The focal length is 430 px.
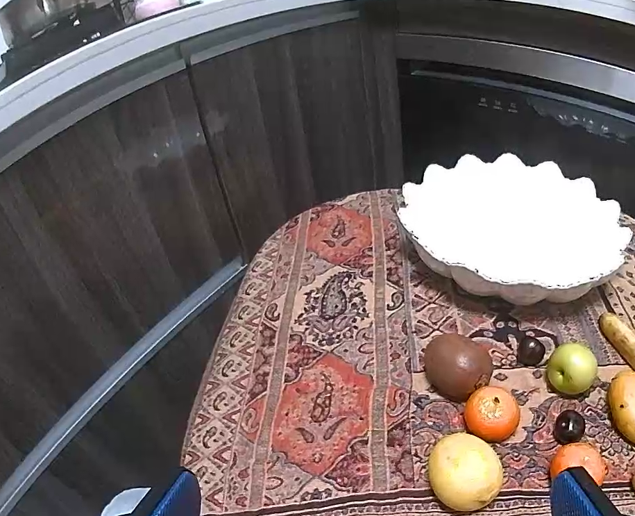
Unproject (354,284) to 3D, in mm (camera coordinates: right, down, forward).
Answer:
(43, 31, 499)

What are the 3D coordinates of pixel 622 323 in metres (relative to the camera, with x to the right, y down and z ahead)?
(0.309, 0.053, 0.351)

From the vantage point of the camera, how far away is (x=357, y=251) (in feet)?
1.815

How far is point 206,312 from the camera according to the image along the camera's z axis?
647mm

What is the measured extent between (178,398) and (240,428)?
1.059 feet

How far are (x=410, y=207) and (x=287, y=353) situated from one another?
0.762 ft

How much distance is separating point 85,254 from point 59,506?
37.9 centimetres

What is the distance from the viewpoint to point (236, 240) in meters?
0.667

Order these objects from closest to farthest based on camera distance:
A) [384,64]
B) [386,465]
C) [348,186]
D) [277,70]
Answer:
[386,465] → [277,70] → [384,64] → [348,186]

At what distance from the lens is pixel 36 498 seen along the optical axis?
0.445 m

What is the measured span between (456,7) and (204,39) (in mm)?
401

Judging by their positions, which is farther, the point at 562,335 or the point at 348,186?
the point at 348,186

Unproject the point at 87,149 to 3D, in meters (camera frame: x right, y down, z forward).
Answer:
(-0.266, -0.137, 0.435)

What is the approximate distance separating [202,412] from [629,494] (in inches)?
15.79

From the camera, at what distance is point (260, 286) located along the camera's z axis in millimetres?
532

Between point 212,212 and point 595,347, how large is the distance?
0.525m

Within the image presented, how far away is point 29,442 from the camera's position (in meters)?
0.442

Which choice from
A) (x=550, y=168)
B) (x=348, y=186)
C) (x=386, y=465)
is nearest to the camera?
(x=386, y=465)

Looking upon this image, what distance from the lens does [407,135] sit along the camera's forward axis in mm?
829

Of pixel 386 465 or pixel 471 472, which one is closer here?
pixel 471 472

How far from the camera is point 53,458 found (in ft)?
1.536

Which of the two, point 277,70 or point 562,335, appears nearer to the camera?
point 562,335

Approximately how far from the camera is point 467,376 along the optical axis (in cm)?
33.0
